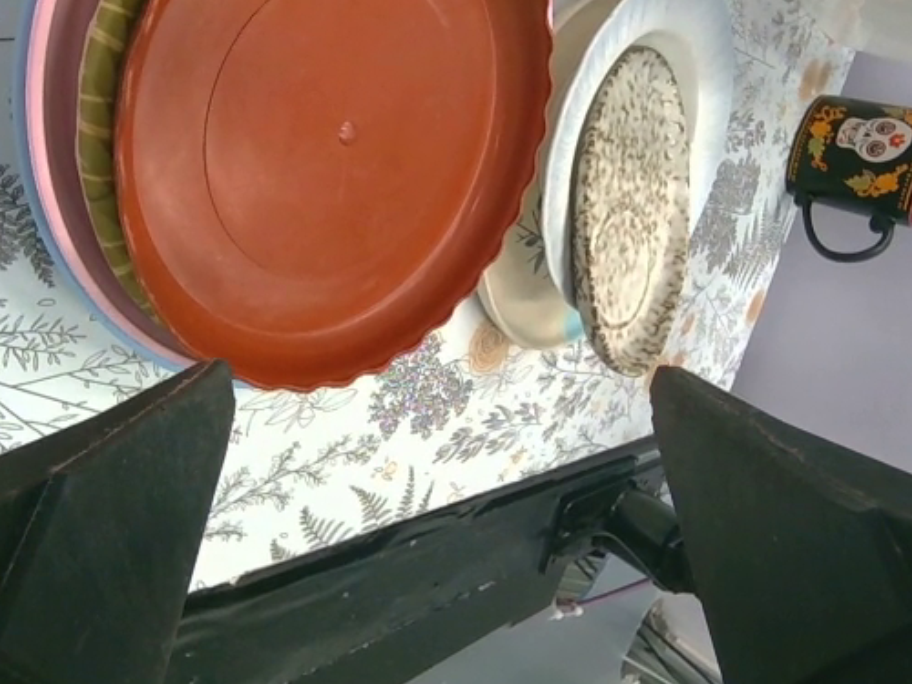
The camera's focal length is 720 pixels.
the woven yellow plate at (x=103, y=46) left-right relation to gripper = left
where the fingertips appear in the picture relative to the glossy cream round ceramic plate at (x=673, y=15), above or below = below
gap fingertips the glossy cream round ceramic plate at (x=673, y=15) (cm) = 28.0
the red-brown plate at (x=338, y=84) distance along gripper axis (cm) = 11.6
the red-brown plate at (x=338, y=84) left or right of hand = left
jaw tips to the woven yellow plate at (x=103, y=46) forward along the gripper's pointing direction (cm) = 7.0
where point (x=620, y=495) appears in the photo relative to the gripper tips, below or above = below
